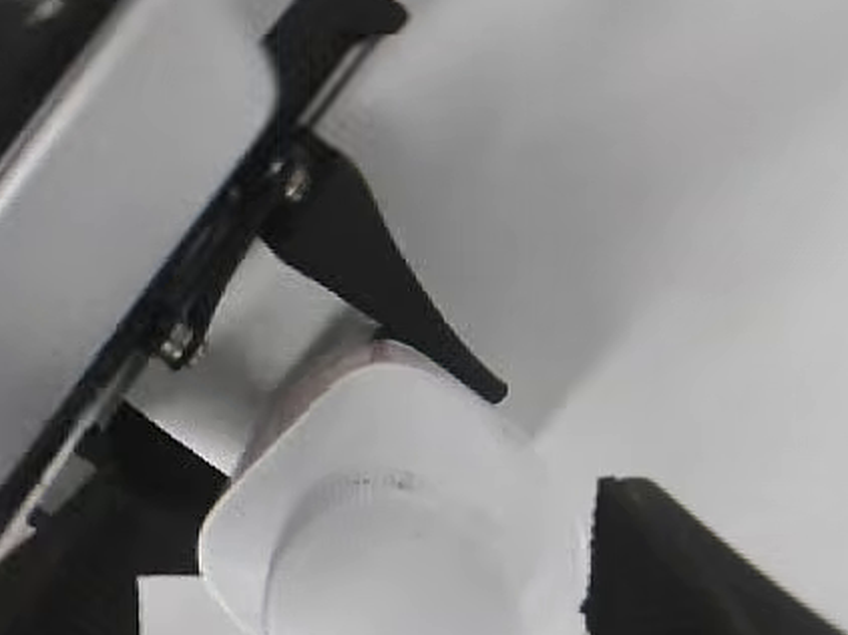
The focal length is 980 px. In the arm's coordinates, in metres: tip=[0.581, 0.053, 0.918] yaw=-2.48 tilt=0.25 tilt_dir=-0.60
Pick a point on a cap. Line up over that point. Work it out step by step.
Cap: at (384, 619)
Where the gripper would land: (376, 507)
Error right in the picture ≈ 0.001 m
Error up in the picture ≈ -0.016 m
Picture right, in the arm's axes = (cos(yaw), sin(yaw)) = (cos(-2.48), sin(-2.48)) = (-0.789, -0.614)
Picture up, in the arm's axes = (-sin(yaw), cos(yaw)) = (0.614, -0.789)
Move = error right × picture right + error up × picture up = 0.001 × (-0.789, -0.614) + (-0.016) × (0.614, -0.789) = (-0.011, 0.012) m
Goal = tip + move = (0.581, 0.053) + (-0.011, 0.012) = (0.570, 0.065) m
Distance to move = √((-0.011)² + 0.012²) = 0.016 m
Lined up before the move (within 0.02 m)? 0.016 < 0.02, so yes
